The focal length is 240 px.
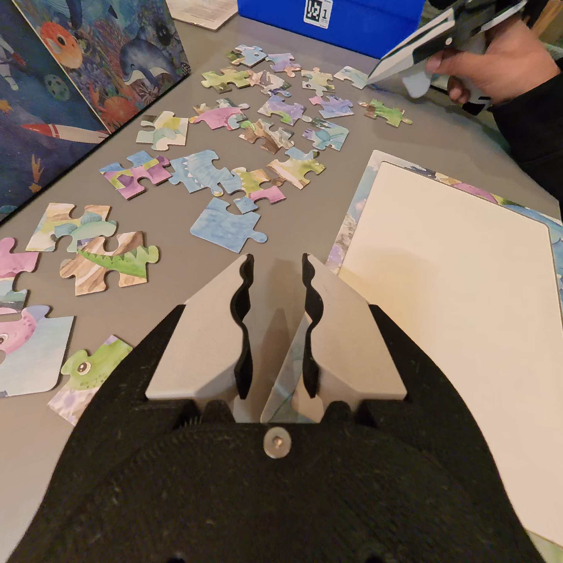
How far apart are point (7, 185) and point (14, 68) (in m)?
0.082

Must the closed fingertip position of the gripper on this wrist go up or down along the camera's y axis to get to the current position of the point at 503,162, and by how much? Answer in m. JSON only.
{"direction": "up", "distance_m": 0.134}

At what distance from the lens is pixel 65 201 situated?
196mm

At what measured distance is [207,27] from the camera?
35.7 cm

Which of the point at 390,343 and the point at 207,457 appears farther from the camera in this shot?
the point at 390,343

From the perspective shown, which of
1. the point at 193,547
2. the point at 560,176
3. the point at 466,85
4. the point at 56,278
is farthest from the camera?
the point at 466,85

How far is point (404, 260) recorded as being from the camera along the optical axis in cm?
20.9

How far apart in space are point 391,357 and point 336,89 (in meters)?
0.386

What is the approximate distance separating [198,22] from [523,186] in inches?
19.93

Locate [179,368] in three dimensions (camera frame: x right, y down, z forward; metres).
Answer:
(-0.030, 0.026, 0.070)

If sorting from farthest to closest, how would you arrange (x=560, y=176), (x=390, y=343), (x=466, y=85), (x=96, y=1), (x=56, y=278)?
(x=466, y=85) > (x=560, y=176) > (x=96, y=1) > (x=56, y=278) > (x=390, y=343)

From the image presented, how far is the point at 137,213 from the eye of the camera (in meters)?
0.200

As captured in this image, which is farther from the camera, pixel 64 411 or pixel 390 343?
pixel 64 411

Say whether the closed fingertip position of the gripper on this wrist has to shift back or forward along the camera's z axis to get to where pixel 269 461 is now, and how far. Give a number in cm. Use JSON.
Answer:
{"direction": "back", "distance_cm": 10.5}

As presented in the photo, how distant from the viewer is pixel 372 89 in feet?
1.108

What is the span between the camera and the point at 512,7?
225mm

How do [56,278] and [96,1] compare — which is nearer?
[56,278]

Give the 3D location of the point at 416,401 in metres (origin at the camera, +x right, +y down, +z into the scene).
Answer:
(0.035, 0.032, 0.062)

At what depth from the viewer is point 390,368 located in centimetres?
7.0

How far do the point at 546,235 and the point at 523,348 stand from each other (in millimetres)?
144

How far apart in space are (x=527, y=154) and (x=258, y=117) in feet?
1.073

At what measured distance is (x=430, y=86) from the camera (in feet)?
1.191

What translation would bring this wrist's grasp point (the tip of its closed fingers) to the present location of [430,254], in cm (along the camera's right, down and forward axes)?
(13.5, -1.0, 6.2)

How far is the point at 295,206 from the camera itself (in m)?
0.224

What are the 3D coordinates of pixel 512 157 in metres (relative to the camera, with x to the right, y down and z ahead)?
(0.296, -0.159, 0.303)

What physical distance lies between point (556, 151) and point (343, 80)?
273 mm

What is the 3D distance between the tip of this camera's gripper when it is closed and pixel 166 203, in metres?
0.128
